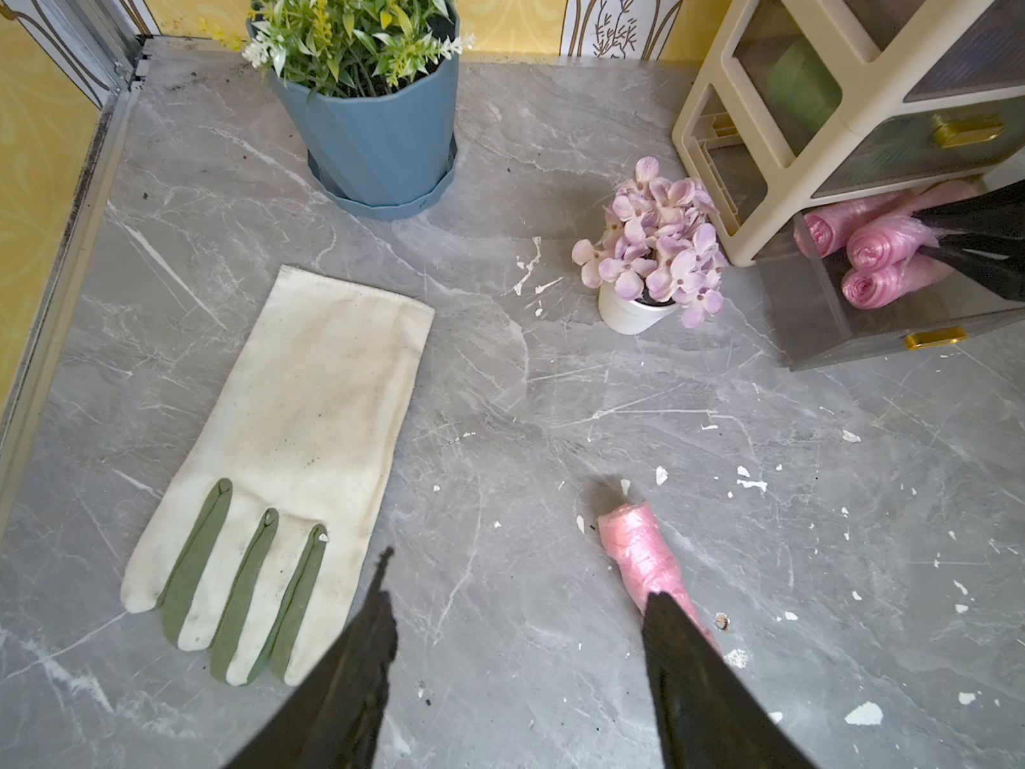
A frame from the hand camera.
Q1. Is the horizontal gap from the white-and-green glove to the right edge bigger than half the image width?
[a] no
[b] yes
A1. b

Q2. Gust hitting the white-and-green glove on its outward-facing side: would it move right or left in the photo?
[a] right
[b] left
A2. a

